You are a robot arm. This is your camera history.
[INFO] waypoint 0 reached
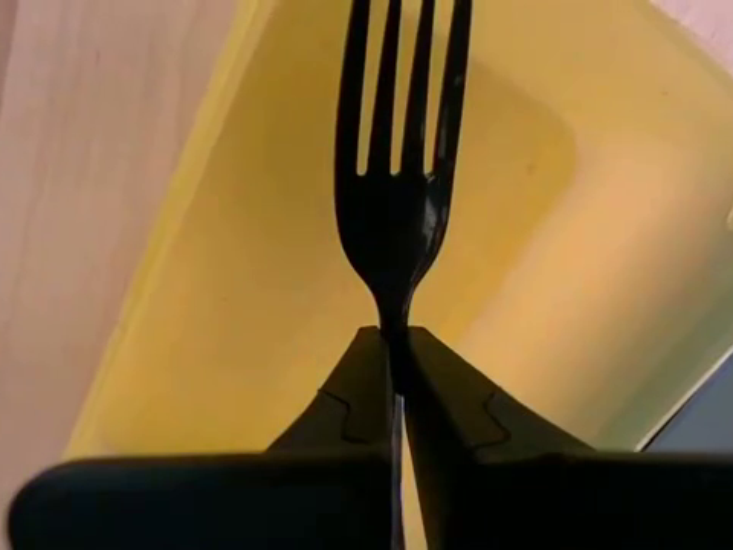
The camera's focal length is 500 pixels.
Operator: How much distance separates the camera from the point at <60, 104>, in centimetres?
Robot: 11.4
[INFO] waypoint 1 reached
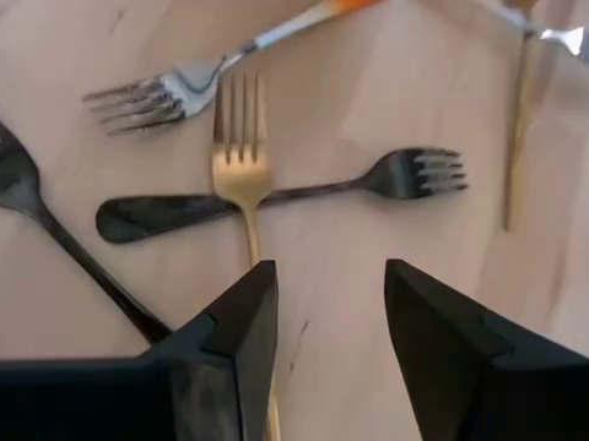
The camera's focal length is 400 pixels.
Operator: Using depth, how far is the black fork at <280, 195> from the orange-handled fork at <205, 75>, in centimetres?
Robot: 6.3
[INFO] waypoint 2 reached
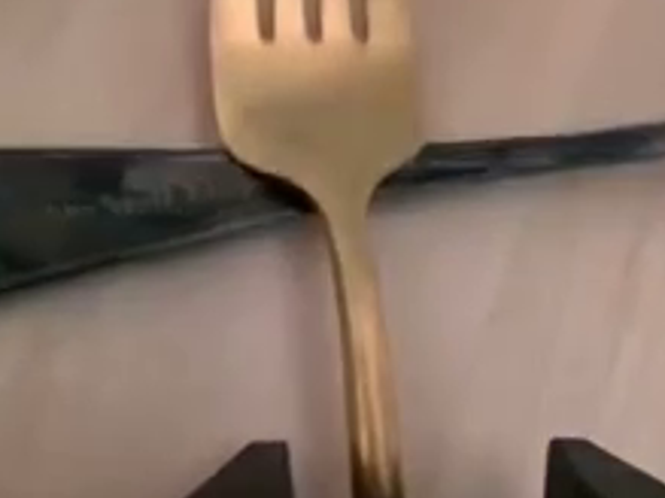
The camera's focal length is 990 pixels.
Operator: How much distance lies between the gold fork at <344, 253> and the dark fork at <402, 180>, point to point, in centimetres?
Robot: 1.3
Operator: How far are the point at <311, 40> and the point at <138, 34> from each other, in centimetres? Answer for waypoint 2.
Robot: 2.0
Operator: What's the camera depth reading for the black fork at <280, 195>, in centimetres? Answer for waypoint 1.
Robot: 17.5
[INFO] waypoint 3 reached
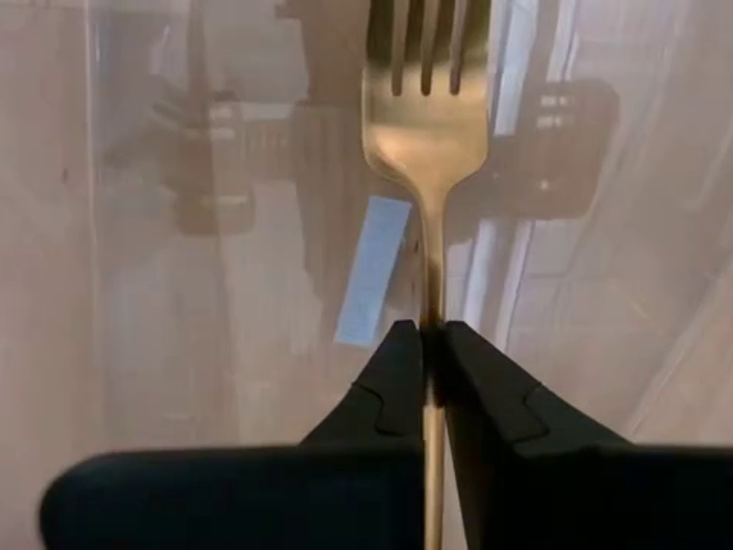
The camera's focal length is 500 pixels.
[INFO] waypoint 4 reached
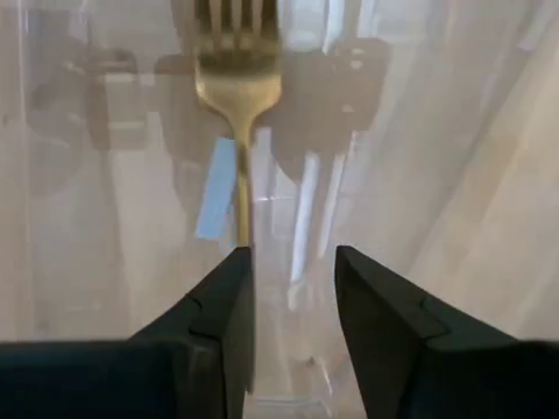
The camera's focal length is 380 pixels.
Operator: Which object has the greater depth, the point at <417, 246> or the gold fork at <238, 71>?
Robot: point at <417, 246>
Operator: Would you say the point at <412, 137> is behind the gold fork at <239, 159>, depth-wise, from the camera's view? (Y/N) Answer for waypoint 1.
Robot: Y
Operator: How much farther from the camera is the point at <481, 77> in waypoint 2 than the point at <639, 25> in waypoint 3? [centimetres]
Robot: 3.3
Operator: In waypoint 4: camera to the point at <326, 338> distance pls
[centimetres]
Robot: 17.7
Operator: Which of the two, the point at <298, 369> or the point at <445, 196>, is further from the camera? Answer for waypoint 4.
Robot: point at <298, 369>
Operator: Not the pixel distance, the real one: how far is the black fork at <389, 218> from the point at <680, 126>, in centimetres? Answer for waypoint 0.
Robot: 13.0
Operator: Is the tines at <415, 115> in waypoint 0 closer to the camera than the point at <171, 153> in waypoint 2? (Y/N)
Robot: Y
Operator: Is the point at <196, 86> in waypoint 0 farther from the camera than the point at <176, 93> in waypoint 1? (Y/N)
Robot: N
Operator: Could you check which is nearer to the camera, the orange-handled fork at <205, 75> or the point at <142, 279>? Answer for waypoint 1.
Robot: point at <142, 279>
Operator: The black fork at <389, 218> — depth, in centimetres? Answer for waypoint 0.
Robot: 9.6
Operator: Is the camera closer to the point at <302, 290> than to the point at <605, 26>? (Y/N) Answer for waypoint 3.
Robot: N
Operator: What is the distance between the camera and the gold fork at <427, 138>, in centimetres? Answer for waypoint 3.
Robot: 9.3
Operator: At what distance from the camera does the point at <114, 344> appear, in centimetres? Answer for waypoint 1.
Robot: 14.4
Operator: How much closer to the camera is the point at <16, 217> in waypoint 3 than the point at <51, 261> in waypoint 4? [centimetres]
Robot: 2.7
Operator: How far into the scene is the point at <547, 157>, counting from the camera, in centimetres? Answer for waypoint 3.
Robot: 10.7
